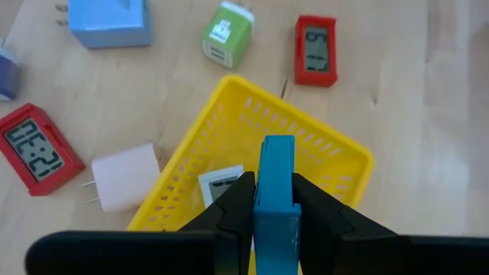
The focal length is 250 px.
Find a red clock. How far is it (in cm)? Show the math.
Position in the image: (43, 159)
Edge pixels: (12, 113), (61, 185)
Size in the image = √((61 − 12)² + (185 − 113)²) = 87 px
Real size ≈ 6.4 cm
Depth = focal length × real size / size in the image = 250 × 6.4 / 87 = 18.4 cm
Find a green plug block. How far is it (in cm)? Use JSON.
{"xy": [228, 30], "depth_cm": 19.3}
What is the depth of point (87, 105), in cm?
20.2
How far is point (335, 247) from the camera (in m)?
0.058
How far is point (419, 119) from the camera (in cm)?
23.5
